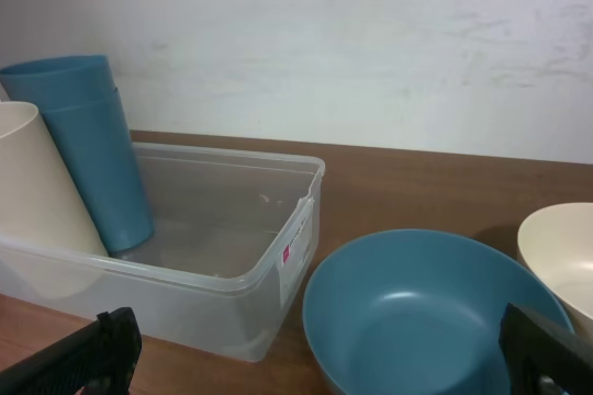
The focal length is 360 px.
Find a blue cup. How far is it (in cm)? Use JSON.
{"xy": [88, 127], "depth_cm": 32.5}
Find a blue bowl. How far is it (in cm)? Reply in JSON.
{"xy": [413, 290], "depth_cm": 31.2}
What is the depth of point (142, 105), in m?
0.74
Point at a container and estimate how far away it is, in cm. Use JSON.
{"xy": [208, 284], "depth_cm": 22.4}
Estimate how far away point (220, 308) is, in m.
0.23
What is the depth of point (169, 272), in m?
0.23
